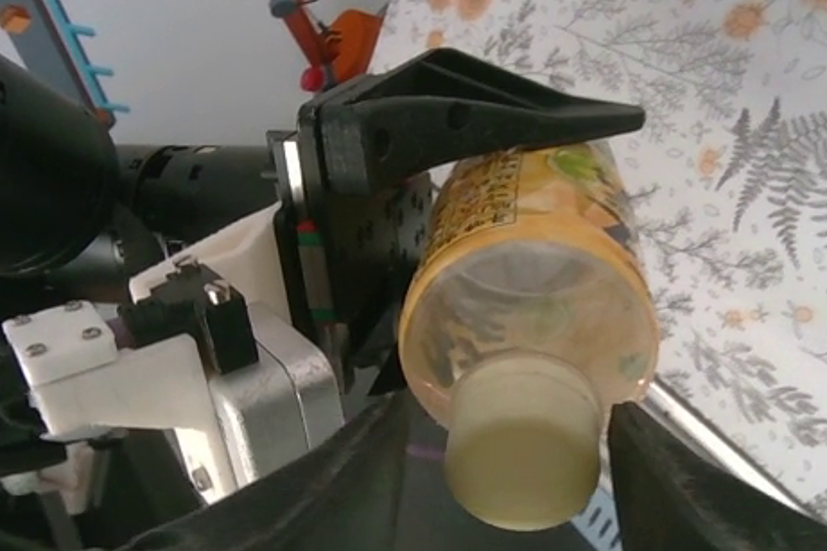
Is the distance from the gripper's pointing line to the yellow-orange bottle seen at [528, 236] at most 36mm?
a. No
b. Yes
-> b. Yes
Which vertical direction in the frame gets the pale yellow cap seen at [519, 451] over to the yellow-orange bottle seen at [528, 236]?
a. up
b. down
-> a. up
